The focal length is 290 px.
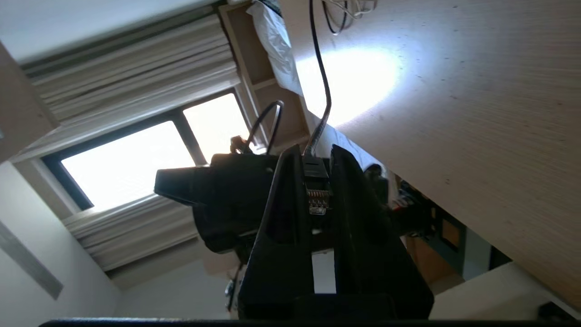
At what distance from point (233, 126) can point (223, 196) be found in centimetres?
256.8

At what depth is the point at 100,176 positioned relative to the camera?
8.339 feet

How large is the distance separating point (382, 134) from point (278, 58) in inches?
66.23

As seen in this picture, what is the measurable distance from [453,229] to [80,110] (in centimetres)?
246.1

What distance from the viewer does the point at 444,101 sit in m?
0.414

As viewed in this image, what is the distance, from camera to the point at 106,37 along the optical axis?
2057mm

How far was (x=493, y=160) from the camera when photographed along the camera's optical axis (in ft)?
1.211

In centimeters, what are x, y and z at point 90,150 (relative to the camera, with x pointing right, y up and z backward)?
(-166.8, 11.2, -245.3)

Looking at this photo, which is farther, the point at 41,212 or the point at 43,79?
the point at 41,212

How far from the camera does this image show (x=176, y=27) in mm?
2150

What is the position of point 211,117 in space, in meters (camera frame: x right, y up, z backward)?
(-0.702, 0.411, -2.626)

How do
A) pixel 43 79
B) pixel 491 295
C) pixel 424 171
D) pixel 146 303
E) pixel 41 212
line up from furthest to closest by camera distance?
pixel 146 303, pixel 41 212, pixel 43 79, pixel 424 171, pixel 491 295

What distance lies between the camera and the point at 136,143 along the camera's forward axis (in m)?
2.528

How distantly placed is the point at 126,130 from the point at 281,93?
134.3cm

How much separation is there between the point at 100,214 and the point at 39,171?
54.5 cm

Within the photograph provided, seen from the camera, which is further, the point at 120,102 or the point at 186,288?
the point at 186,288

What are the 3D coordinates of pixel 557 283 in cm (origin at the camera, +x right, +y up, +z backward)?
(32.1, -14.3, -34.9)

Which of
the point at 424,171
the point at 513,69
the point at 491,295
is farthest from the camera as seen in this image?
the point at 424,171

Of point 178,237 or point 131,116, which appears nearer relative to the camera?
point 131,116

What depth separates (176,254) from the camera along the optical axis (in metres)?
2.876

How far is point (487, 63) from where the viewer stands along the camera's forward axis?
320 mm

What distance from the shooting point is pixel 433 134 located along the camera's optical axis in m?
0.471

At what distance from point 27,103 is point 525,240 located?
1333mm
